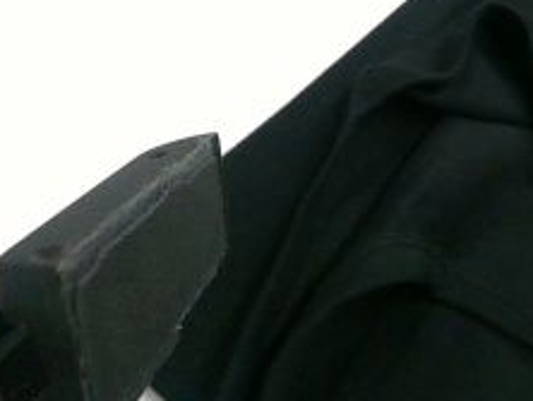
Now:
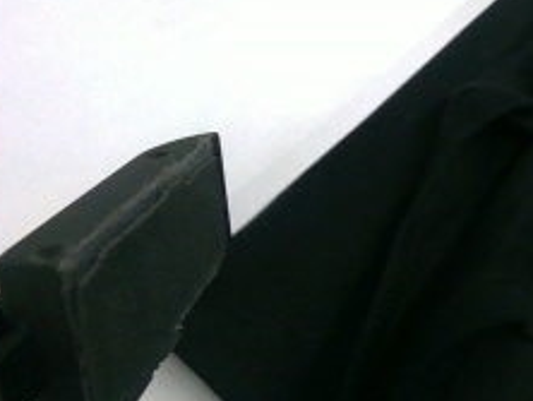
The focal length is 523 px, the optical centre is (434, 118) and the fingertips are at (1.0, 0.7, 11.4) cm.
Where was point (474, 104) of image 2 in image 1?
[374, 83]
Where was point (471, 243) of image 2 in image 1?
[375, 213]
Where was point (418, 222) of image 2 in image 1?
[325, 196]
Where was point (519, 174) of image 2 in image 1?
[426, 147]
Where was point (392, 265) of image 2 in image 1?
[293, 235]
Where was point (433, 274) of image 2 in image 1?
[338, 244]
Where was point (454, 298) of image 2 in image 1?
[352, 263]
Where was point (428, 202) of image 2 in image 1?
[335, 178]
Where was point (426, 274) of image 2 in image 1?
[332, 244]
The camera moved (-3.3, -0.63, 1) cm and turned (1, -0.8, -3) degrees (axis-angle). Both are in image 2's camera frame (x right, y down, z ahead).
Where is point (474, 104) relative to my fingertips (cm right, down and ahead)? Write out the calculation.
Same point in image 1: (374, 83)
Lens distortion: small
Corrected for the turn = (374, 83) rotated by (-1, 0.8, 3) degrees = (383, 89)
Shift in x = 383 - 474 = -91 px
Pixels from centre = 383 - 434 = -51 px
Depth = (focal length * move right - pixels from centre * move ahead) / shift = (523 * (-3.3) - (-51) * 1) / (-91) = (-1725.9 - (-51)) / (-91) = -1674.9 / (-91) = 18.4 cm
Right of the camera = (x - centre x) * depth / focal length = (474 - 434) * 18.4 / 523 = 1.4 cm
Down from the camera = (y - centre y) * depth / focal length = (104 - 118) * 18.4 / 523 = -0.5 cm
From the fingertips = (right, down, depth) - fingertips = (1.4, -0.5, 18.4) - (1.0, 0.7, 11.4) = (0.4, -1.2, 7.0) cm
Between the fingers? no
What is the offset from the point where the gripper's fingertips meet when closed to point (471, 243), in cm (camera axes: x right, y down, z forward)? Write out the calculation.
Same point in image 1: (375, 213)
Lens distortion: small
Corrected for the turn = (375, 213) rotated by (-1, 0.8, 3) degrees = (377, 219)
Shift in x = 377 - 471 = -94 px
Pixels from centre = 377 - 434 = -57 px
Depth = (focal length * move right - pixels from centre * move ahead) / shift = (523 * (-3.3) - (-57) * 1) / (-94) = (-1725.9 - (-57)) / (-94) = -1668.9 / (-94) = 17.8 cm
Right of the camera = (x - centre x) * depth / focal length = (471 - 434) * 17.8 / 523 = 1.3 cm
Down from the camera = (y - centre y) * depth / focal length = (243 - 118) * 17.8 / 523 = 4.3 cm
From the fingertips = (right, down, depth) - fingertips = (1.3, 4.3, 17.8) - (1.0, 0.7, 11.4) = (0.3, 3.6, 6.4) cm
Between the fingers? no
